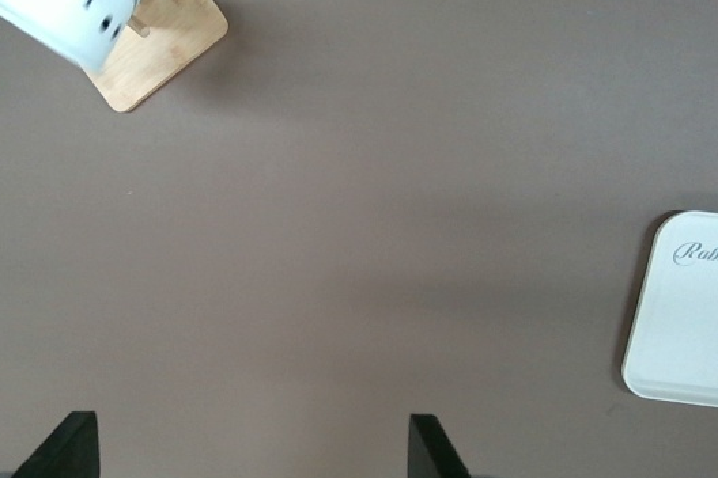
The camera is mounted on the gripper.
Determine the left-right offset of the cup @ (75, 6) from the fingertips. 113 millimetres to the left
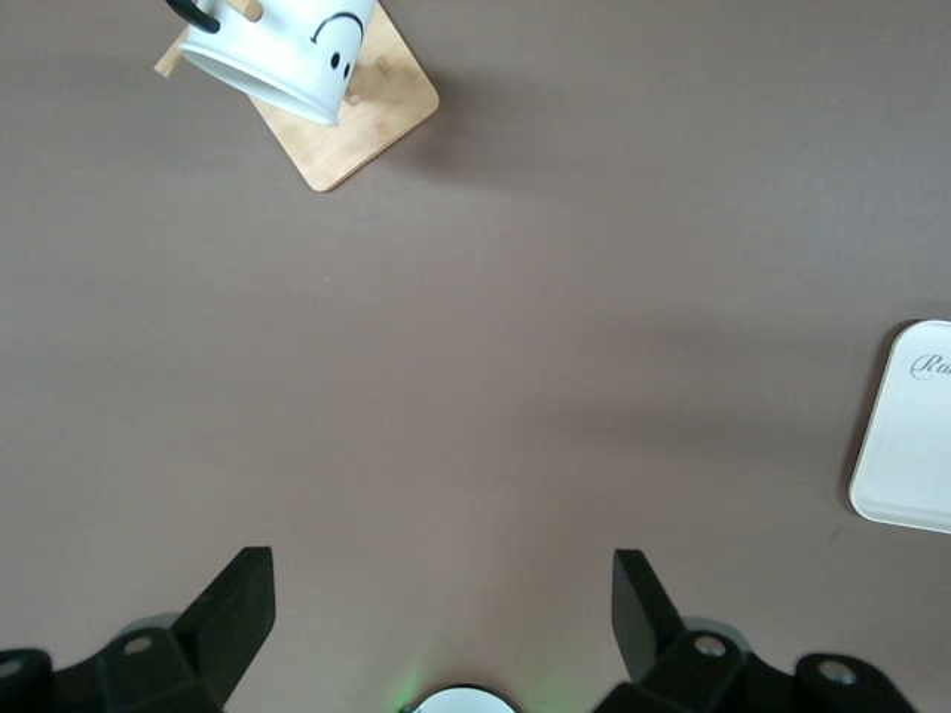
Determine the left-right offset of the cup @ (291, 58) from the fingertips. 92 millimetres to the left
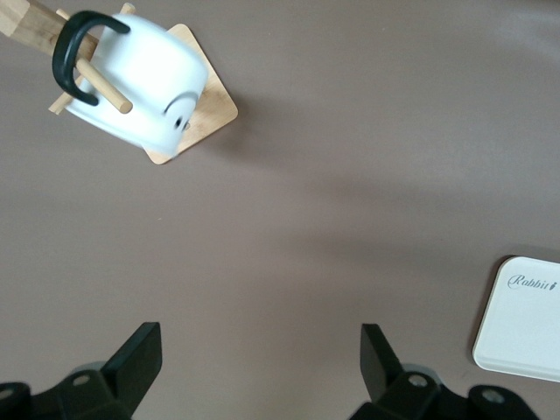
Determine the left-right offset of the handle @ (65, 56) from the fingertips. 132 millimetres to the left
